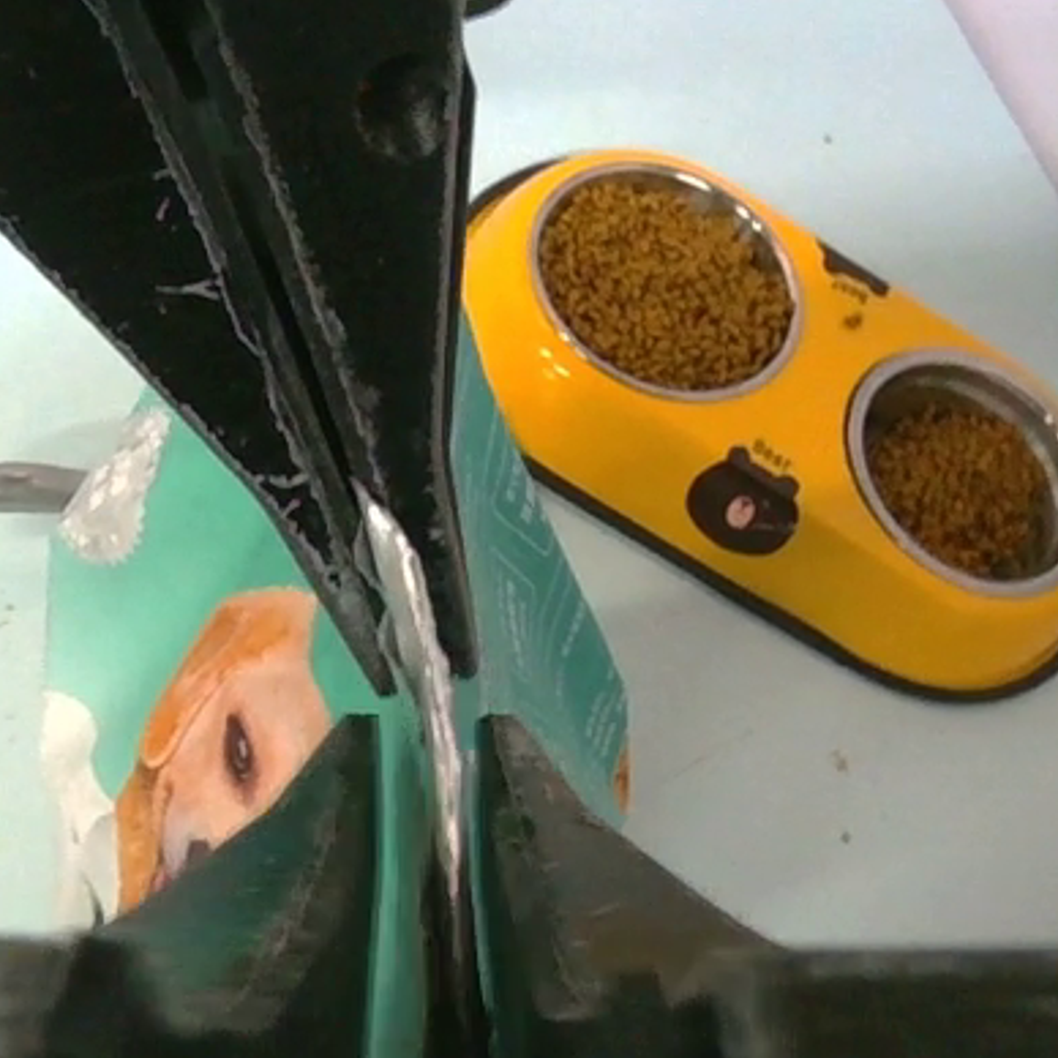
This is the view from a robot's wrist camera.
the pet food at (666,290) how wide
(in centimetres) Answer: 12.6 centimetres
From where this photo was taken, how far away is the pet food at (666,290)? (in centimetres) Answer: 56.5 centimetres
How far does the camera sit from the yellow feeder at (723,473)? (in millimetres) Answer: 533 millimetres
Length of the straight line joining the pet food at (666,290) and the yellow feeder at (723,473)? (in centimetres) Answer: 9.9 centimetres
